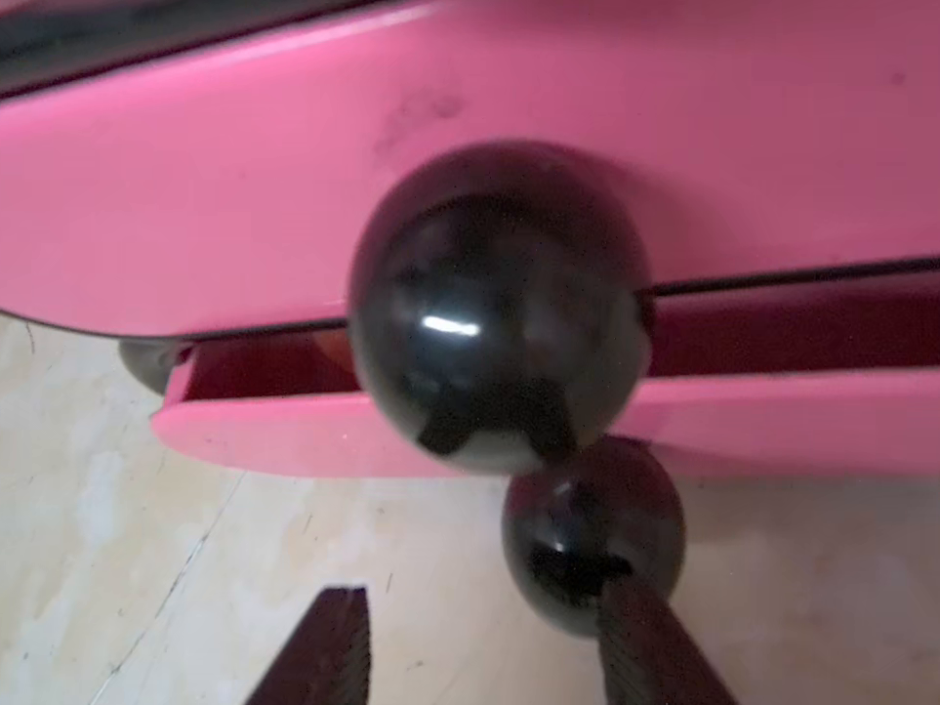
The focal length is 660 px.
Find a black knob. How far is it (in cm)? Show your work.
Location: (590, 516)
Edge pixels: (512, 573), (679, 501)
Size in pixels = √((679 - 512)² + (573 - 501)²) = 182 px
True size ≈ 2.9 cm
Distance from the camera = focal length × true size / size in pixels = 660 × 2.9 / 182 = 10.5 cm
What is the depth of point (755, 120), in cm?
6.3
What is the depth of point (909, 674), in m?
0.12
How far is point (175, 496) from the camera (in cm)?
17.9
